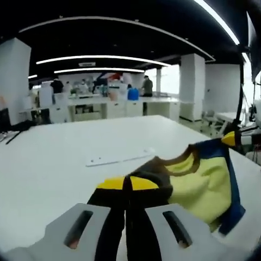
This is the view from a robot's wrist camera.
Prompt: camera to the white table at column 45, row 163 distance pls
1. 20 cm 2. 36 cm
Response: 2. 36 cm

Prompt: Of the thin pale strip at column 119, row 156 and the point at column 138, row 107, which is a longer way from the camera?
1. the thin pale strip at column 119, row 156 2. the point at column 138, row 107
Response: 2. the point at column 138, row 107

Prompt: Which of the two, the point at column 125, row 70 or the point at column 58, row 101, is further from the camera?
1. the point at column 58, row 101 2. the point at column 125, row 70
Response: 2. the point at column 125, row 70

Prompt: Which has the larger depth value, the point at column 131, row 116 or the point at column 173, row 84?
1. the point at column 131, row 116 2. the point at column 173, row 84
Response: 2. the point at column 173, row 84

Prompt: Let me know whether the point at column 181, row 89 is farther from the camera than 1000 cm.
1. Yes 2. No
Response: 2. No

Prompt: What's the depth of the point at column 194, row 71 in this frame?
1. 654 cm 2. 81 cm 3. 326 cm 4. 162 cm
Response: 3. 326 cm

